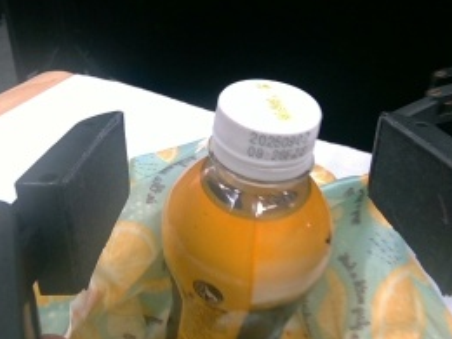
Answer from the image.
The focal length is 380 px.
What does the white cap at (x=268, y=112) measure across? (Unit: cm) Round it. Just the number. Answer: 3
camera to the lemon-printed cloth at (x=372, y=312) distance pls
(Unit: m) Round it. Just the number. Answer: 0.17
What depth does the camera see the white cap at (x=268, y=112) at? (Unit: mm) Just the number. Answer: 103
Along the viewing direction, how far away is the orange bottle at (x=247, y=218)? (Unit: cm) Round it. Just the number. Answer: 11
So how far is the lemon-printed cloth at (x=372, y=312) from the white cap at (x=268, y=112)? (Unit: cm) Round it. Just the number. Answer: 12
